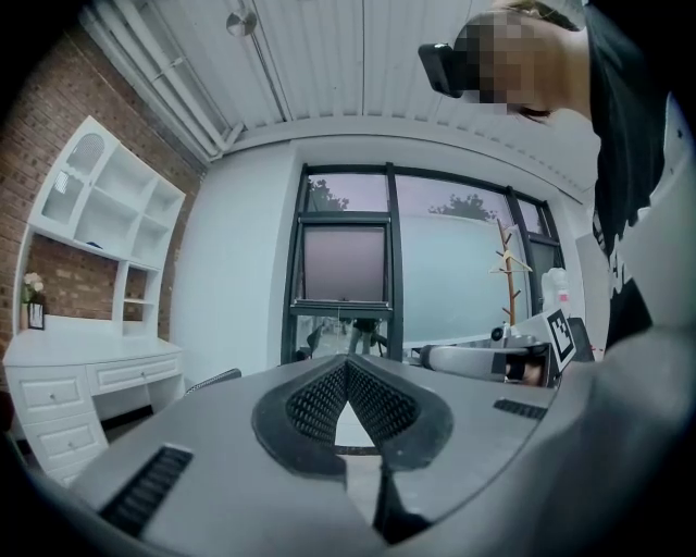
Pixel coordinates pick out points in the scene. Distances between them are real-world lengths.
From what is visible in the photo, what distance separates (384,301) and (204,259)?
5.355 feet

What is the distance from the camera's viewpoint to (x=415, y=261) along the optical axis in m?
1.398

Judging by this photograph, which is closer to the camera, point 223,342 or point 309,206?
point 223,342

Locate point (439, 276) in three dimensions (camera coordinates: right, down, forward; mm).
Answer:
(851, 12, 1363)

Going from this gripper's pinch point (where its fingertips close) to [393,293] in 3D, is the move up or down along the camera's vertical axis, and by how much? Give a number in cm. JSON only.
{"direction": "down", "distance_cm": 8.8}

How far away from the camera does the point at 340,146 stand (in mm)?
1414

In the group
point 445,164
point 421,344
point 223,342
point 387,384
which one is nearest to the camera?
point 387,384

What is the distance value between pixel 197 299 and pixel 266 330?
76.7 centimetres

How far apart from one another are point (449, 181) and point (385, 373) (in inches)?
85.90

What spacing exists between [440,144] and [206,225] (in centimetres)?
247.4

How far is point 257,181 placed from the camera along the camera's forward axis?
133.0 cm

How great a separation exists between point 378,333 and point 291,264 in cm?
97.5

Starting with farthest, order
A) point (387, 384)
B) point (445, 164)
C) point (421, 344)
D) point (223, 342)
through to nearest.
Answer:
point (445, 164) > point (421, 344) > point (223, 342) > point (387, 384)

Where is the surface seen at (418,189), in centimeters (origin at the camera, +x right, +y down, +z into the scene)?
(77.2, -91.5, 154.8)

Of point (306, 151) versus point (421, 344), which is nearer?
point (421, 344)

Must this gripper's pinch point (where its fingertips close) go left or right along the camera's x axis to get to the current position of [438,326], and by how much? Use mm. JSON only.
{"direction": "right", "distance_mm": 804}

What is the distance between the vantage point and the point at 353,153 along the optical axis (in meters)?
1.497

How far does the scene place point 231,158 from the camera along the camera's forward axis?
1464mm

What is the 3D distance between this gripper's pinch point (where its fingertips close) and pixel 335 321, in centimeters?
139.1

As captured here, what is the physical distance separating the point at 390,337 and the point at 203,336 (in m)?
1.539

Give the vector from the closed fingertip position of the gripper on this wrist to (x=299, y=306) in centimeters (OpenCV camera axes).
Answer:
(-39.5, 20.5, 122.8)

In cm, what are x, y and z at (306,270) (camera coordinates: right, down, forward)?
(-37.5, -5.0, 152.8)

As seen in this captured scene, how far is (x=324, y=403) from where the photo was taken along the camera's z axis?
0.258 ft

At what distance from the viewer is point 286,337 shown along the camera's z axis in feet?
4.265

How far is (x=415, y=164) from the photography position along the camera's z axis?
152.8 centimetres

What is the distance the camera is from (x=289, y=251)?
4.616 feet

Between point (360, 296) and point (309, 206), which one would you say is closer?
point (360, 296)
